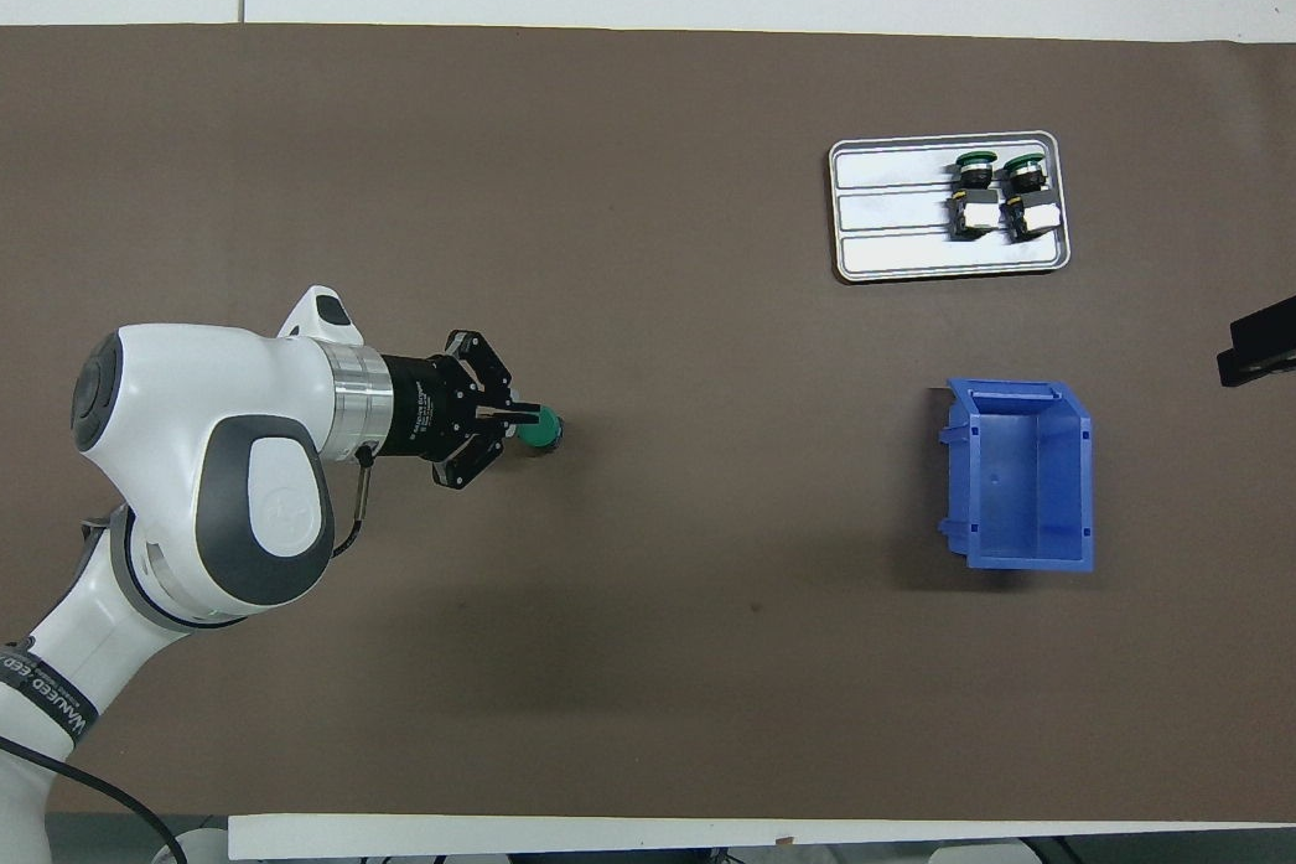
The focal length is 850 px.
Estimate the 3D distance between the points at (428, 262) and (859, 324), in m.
0.44
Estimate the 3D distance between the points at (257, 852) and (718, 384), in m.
0.64
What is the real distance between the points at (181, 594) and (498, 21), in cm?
66.5
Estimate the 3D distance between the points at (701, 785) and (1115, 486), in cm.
50.6
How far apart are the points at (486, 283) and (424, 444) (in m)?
0.29
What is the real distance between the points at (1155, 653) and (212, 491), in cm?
86.6
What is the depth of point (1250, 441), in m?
0.85
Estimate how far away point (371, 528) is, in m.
0.84
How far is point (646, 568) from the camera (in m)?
0.84
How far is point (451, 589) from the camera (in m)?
0.84
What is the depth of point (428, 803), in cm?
81.6
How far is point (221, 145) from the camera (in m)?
0.88
